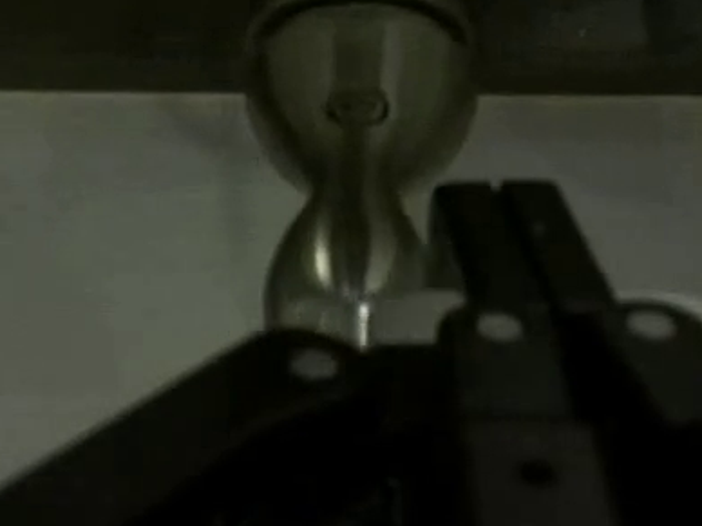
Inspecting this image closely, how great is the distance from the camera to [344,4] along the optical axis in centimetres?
26.9

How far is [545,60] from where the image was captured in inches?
15.51

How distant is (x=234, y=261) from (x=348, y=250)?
17.3 centimetres

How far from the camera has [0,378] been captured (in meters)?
0.38

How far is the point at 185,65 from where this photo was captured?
393 millimetres

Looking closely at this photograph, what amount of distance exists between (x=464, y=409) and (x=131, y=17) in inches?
12.03

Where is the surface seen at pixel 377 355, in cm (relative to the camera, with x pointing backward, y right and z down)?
(-13.3, 0.2, 0.9)

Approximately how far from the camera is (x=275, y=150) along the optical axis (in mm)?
269

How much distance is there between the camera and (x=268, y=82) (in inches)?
10.72

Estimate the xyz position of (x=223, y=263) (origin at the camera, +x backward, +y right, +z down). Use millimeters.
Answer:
(-384, -37, 0)

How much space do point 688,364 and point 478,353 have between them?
0.063ft

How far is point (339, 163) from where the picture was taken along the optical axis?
0.24m

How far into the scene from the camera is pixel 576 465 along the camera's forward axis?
10.3cm

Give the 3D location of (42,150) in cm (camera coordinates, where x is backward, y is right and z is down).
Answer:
(-39.0, -9.2, -3.4)

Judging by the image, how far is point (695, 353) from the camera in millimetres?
128
